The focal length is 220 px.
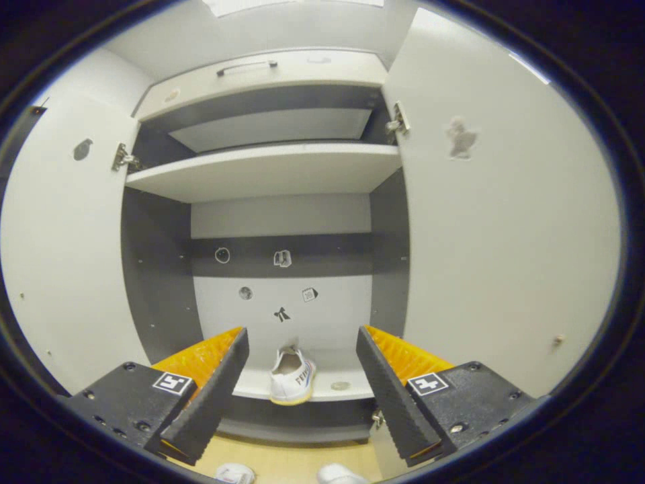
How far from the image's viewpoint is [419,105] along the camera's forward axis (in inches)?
7.58

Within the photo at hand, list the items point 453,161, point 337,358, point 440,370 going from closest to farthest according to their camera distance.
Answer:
point 440,370
point 453,161
point 337,358

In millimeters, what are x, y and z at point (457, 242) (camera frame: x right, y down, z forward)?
(135, -1, 185)

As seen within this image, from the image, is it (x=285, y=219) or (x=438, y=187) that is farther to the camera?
(x=285, y=219)

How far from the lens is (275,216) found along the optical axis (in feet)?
1.88

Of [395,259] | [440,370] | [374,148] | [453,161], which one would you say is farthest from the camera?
[395,259]

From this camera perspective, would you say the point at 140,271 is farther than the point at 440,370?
Yes

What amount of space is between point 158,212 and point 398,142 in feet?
1.69

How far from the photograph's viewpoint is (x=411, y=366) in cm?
8.7

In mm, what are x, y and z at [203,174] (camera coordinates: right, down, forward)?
(-210, -141, 327)

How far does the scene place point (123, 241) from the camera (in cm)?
26.5

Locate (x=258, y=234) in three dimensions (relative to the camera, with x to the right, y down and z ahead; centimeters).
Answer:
(-17.4, -2.2, 56.6)

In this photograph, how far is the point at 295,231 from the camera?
57.2 cm

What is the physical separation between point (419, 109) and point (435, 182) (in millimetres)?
108

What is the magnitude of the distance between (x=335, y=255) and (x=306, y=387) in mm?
377

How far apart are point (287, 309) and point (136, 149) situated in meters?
0.58

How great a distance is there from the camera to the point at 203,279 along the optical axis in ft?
1.79

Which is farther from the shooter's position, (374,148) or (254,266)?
(254,266)

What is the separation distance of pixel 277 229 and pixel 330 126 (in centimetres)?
33.6

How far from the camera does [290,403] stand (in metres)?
0.25

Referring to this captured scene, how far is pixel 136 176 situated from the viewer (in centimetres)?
26.5

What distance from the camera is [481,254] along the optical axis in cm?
14.9

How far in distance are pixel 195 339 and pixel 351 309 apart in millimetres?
472
